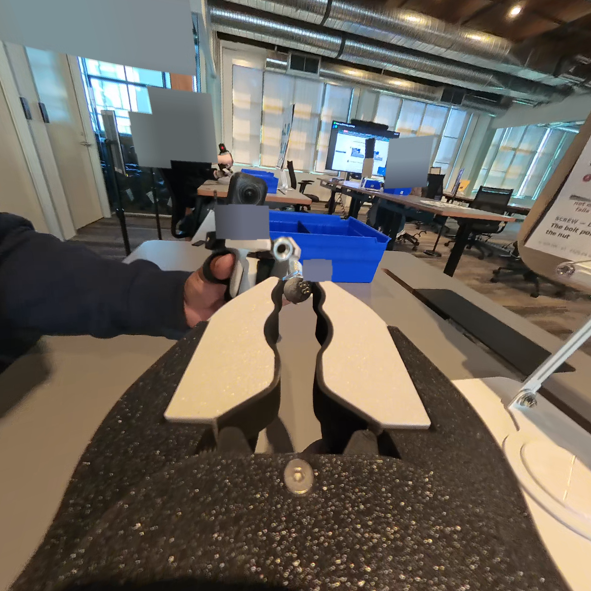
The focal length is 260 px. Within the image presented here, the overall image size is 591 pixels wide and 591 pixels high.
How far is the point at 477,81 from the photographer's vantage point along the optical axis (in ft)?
15.795

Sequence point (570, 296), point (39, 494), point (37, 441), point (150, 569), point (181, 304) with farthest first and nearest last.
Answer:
point (570, 296) → point (181, 304) → point (37, 441) → point (39, 494) → point (150, 569)

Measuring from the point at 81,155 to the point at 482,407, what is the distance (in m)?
4.283

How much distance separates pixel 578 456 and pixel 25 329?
0.579 meters

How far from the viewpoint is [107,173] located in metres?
3.624

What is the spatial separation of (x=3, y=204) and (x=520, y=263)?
574.0 cm

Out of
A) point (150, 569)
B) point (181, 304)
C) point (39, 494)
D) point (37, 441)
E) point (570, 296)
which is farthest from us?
point (570, 296)

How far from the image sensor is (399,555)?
4.1cm

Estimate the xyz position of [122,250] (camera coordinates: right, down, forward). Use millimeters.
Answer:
(-1750, -453, 2615)

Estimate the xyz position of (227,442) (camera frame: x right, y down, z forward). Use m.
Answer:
(-0.015, 0.033, 0.058)

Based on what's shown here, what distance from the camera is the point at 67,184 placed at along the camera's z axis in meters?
2.809

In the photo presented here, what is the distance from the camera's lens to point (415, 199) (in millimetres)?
2629

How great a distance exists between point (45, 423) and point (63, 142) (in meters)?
3.798

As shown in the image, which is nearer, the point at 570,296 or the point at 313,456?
the point at 313,456

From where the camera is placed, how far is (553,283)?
315.6 centimetres

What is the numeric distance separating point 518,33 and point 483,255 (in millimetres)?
3478

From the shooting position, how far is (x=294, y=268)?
0.155m

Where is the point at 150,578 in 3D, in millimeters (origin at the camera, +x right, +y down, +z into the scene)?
(-21, 42, 38)

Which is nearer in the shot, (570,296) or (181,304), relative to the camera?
(181,304)

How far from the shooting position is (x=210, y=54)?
4170mm

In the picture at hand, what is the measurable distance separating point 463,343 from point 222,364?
421 millimetres

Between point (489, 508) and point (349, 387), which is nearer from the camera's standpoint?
point (489, 508)

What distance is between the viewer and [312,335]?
36.8 centimetres
